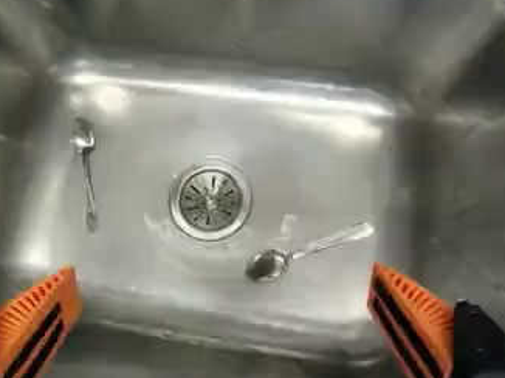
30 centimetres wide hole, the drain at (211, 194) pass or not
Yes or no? Yes
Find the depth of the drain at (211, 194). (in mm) 490 millimetres
